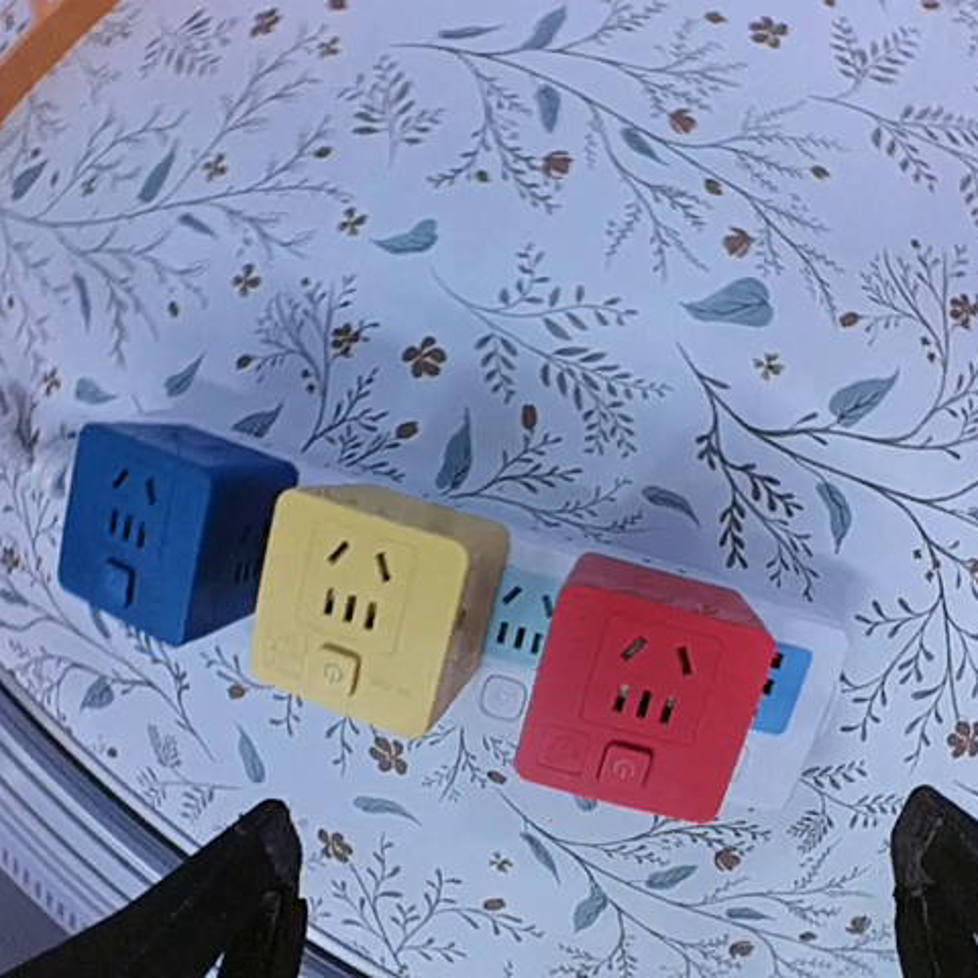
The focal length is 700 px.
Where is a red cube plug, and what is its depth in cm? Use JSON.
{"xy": [655, 671], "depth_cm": 17.5}
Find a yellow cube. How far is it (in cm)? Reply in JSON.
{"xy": [377, 585], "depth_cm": 17.9}
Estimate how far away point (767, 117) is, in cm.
24.8
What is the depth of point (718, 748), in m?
0.174
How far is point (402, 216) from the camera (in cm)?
26.2
